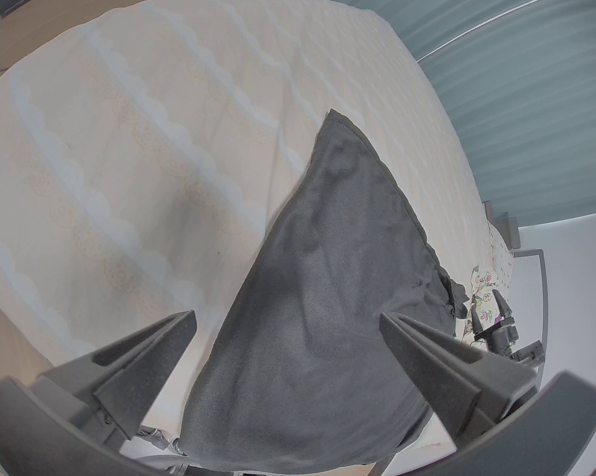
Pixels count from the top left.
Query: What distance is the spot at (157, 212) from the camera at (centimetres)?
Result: From the viewpoint of this photo, the spot at (157, 212) is 11.2 cm away.
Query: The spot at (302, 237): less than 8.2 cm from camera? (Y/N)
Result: N
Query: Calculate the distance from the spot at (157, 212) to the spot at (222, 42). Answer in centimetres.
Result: A string stretched from the spot at (157, 212) to the spot at (222, 42) would measure 19.1 cm.
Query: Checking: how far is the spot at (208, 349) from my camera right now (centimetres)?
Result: In this image, the depth of the spot at (208, 349) is roughly 12.3 cm.
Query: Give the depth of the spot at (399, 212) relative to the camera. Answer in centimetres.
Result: The z-distance from the camera to the spot at (399, 212) is 27.2 cm.
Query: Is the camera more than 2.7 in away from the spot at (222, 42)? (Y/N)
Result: Y
